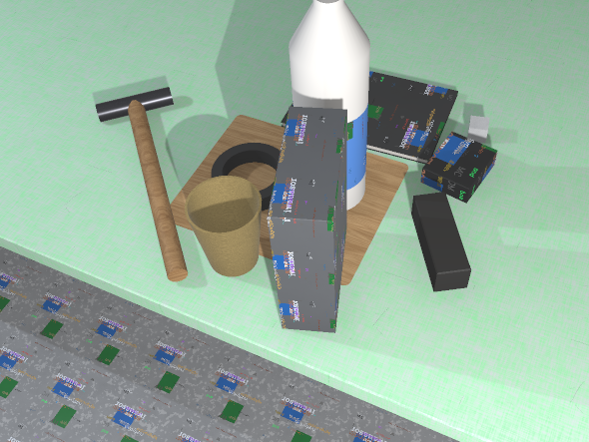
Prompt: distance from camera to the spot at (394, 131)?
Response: about 39.1 in

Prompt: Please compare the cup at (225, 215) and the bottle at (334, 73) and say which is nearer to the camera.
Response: the bottle

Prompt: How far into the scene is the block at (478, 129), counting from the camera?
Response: about 37.9 in

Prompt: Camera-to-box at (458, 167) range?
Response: about 36.1 in

